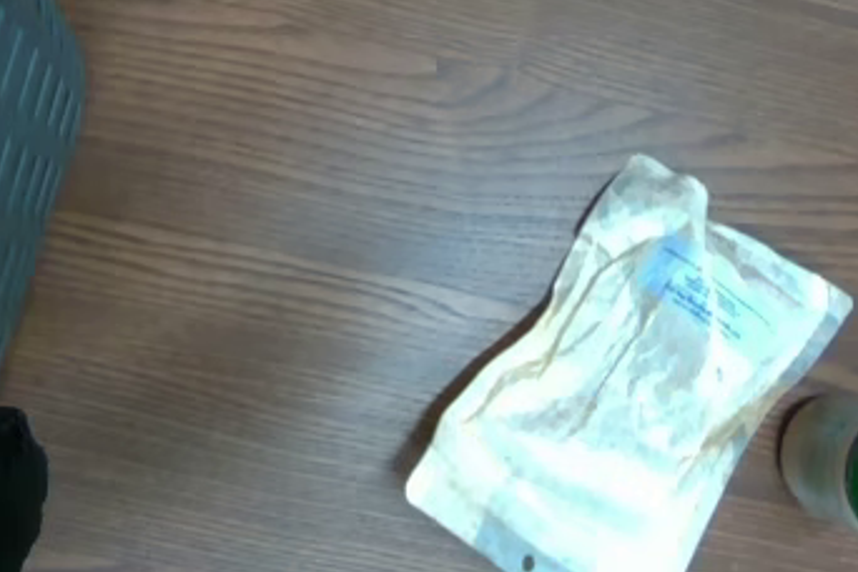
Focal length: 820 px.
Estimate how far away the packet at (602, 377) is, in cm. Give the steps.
Physical span ≈ 12.3 cm
Endpoints: (533, 328), (731, 470)
Span in the image = √((731 - 533)² + (470 - 328)²) = 244 px
Depth = focal length × physical span / span in the image = 820 × 12.3 / 244 = 41.3 cm
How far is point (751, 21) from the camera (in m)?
0.488
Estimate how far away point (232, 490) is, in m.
0.411
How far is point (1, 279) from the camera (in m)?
0.338
